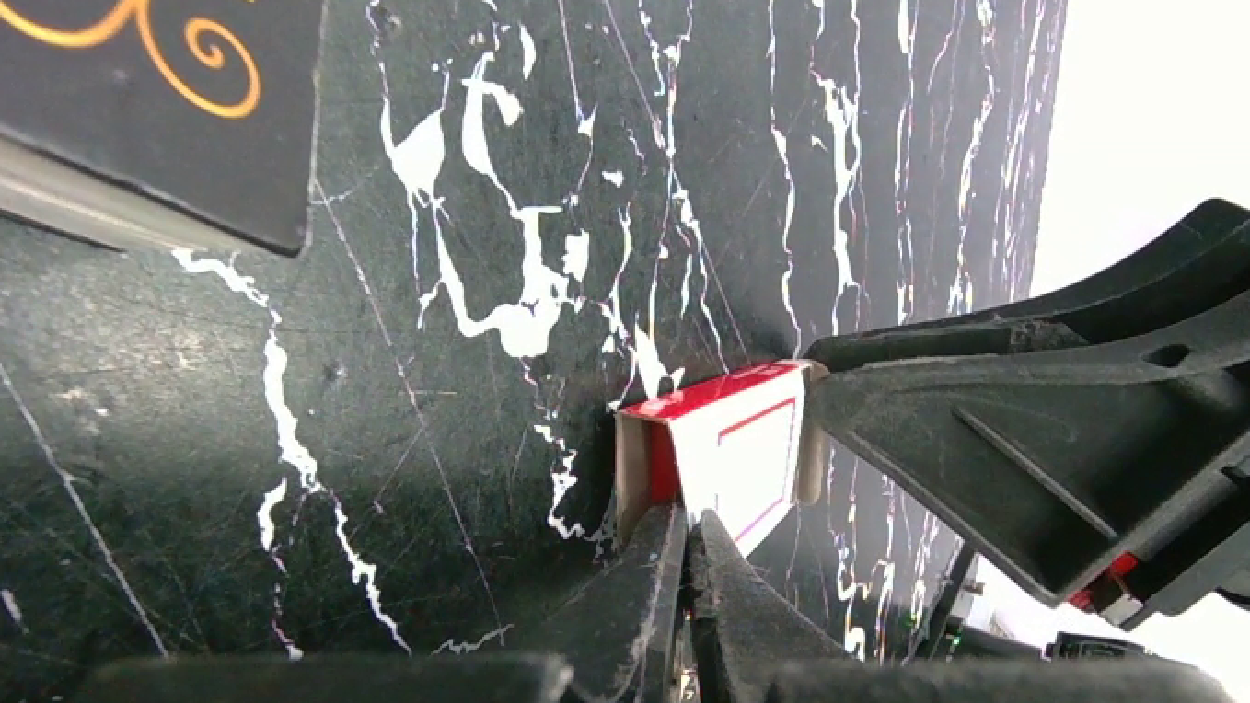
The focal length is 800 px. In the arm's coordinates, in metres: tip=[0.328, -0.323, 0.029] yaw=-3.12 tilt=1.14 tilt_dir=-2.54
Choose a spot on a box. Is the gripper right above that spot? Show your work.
Box: pixel (726, 444)
Going straight down, the gripper lands at: (625, 505)
Gap right in the picture ~ 0.014 m
Gap up in the picture ~ 0.011 m
Picture right, in the arm's axes = (cos(yaw), sin(yaw)) = (cos(-3.12), sin(-3.12)) = (-1.000, -0.022)
Picture up, in the arm's axes = (-sin(yaw), cos(yaw)) = (0.022, -1.000)
Move = gap right * picture right + gap up * picture up = 0.014 * (-1.000, -0.022) + 0.011 * (0.022, -1.000) = (-0.014, -0.011) m
Target = tip + move = (0.328, -0.323) + (-0.014, -0.011) = (0.314, -0.334) m
Distance to move = sqrt((-0.014)**2 + (-0.011)**2) = 0.018 m
Lined up (within 0.02 m)? 0.018 < 0.02, so yes
